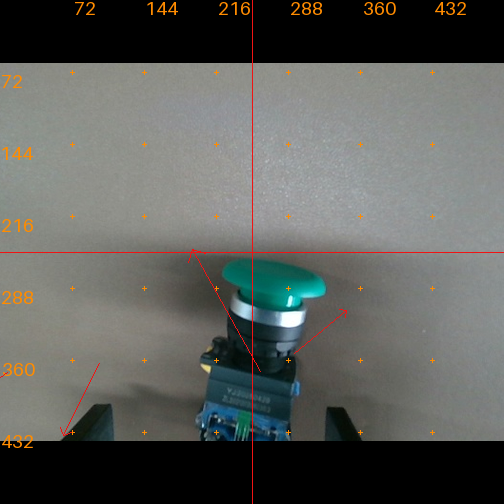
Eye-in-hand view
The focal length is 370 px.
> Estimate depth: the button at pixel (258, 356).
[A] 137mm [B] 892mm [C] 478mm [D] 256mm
A
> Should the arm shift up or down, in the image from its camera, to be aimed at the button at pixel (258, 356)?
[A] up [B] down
A
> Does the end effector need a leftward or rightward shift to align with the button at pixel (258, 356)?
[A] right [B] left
A
